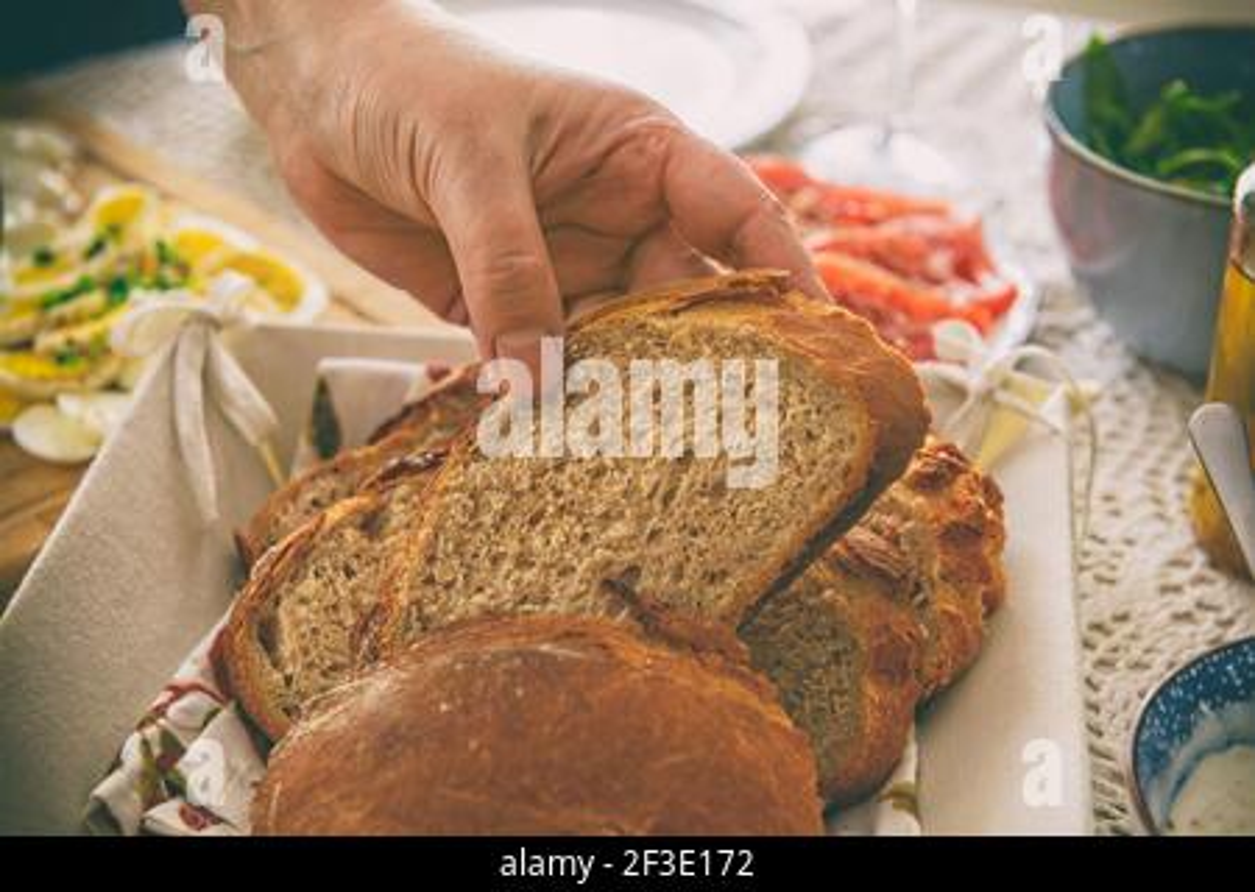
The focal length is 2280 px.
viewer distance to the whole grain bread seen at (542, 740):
21.8 in
